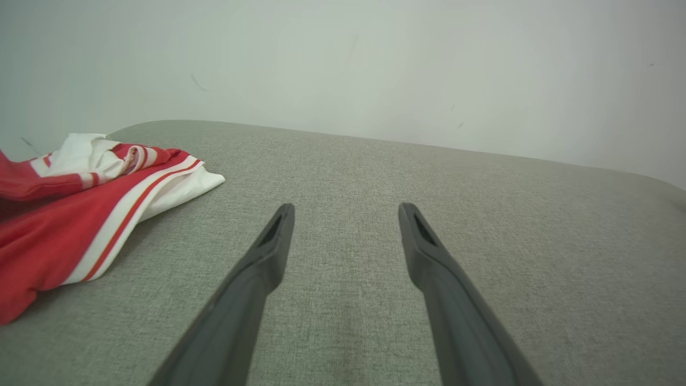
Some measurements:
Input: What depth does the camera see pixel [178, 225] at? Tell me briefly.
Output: Looks like 21.0 cm.
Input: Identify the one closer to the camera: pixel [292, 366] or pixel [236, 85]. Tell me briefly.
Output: Pixel [292, 366].
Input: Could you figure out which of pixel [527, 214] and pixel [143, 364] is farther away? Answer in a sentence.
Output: Pixel [527, 214] is the more distant one.
